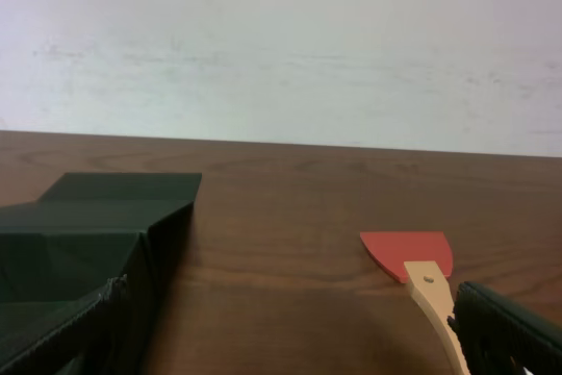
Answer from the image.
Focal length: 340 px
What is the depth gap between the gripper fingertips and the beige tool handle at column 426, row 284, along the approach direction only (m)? 0.174 m forward.
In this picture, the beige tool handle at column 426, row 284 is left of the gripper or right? Pretty sure it's right.
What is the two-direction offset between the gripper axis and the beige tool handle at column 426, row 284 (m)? It's 0.124 m right and 0.141 m down in the gripper's frame.
